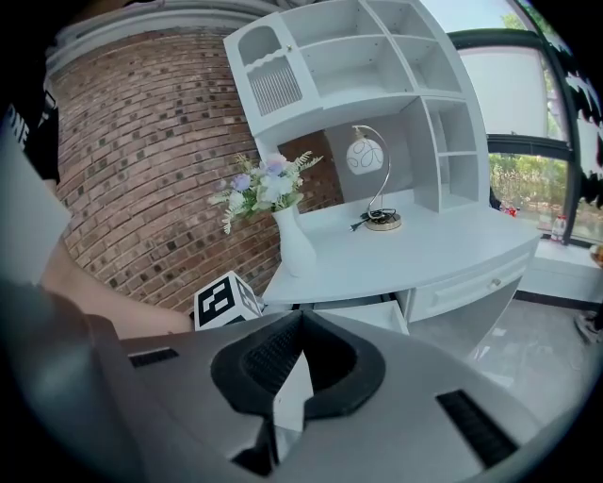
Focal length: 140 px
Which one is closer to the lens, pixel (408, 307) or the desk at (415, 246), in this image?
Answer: Pixel (408, 307), it seems.
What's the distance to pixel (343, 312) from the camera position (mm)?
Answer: The camera is 401mm from pixel (343, 312).
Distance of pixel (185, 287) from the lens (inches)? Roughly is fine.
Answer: It's 23in away.
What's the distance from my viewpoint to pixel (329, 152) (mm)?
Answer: 1168mm.
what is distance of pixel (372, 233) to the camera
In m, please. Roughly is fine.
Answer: 0.54m.
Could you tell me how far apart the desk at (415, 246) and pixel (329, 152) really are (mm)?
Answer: Close to 1146mm.
